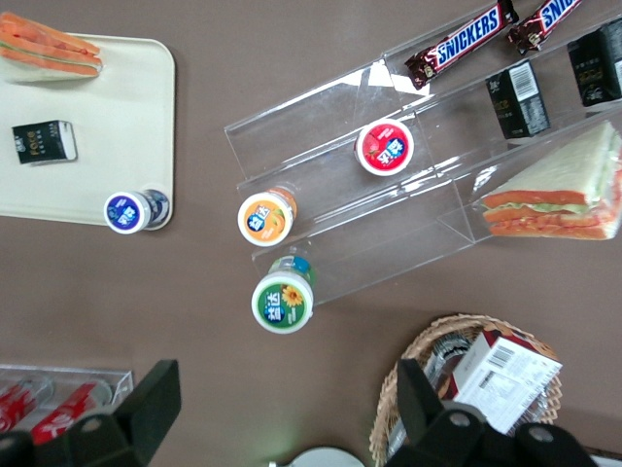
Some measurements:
Operator: Viewed upside down, would the sandwich at 565,197 look lower in the photo than the black packet at 512,88?
Robot: No.
Operator: Would the left arm have the shorter reach to the black packet at 512,88, if arms stood at the photo's left and right edges?
Robot: No.
